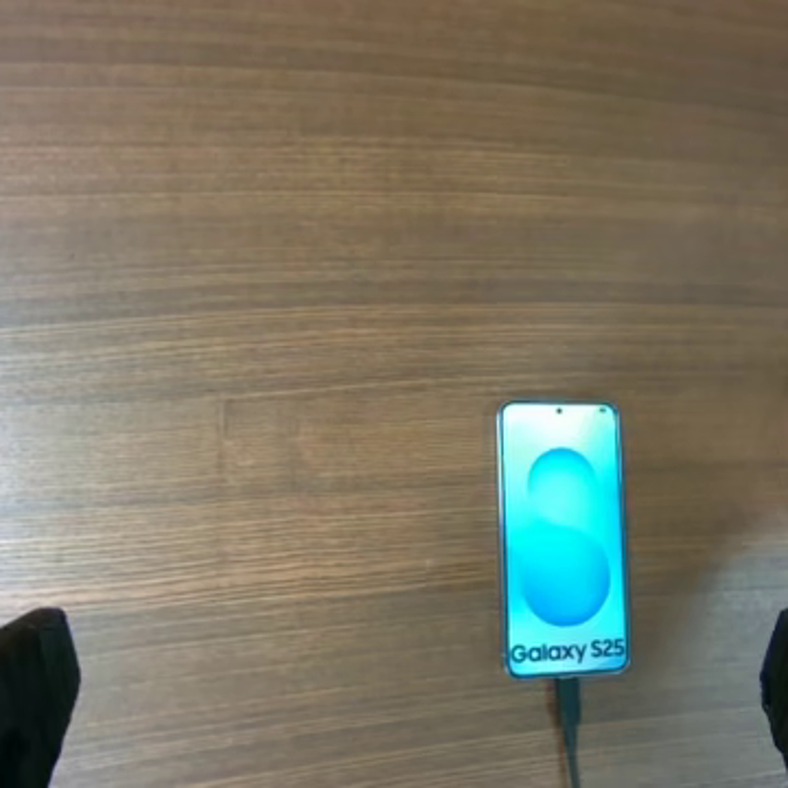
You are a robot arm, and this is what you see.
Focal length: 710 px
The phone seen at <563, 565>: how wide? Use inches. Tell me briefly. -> The physical width of the phone seen at <563, 565> comes out to 2.8 inches.
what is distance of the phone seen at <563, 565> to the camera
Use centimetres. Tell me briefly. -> The estimated depth of the phone seen at <563, 565> from the camera is 38.3 centimetres.
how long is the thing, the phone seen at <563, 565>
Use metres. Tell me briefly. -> At full length, the phone seen at <563, 565> measures close to 0.145 metres.
